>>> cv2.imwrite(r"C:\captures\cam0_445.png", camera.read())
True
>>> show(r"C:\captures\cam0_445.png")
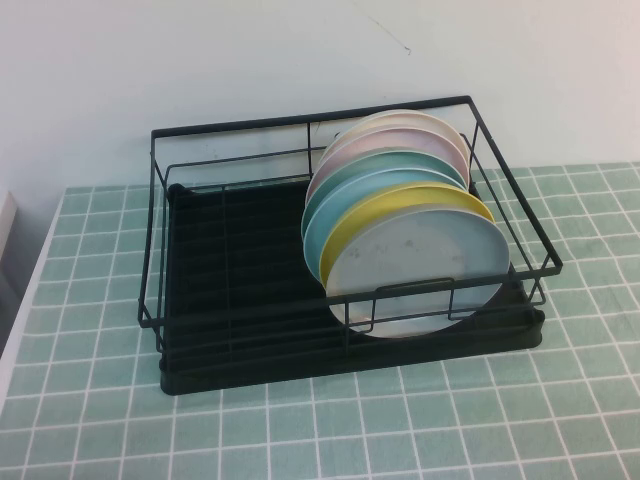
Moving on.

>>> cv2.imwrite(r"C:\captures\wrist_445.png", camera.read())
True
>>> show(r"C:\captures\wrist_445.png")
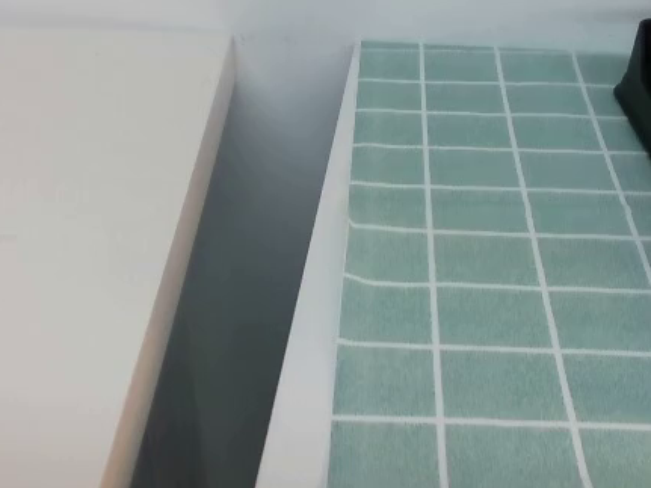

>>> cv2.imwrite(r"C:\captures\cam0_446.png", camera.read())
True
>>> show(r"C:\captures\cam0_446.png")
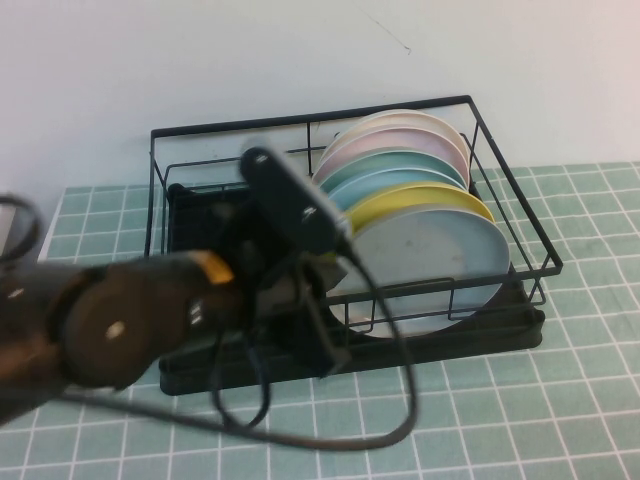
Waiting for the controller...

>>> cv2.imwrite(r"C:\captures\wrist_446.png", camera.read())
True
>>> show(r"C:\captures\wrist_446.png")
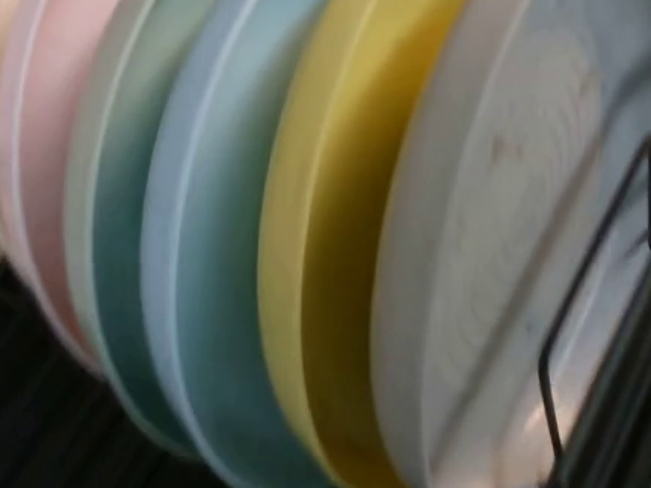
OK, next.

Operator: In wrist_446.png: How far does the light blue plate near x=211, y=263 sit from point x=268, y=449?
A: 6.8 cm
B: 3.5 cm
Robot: A
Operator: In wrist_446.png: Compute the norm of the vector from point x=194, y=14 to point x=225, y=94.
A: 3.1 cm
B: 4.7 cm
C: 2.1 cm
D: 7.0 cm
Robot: A
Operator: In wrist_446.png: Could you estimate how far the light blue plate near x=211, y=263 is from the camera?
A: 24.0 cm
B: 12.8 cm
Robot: A
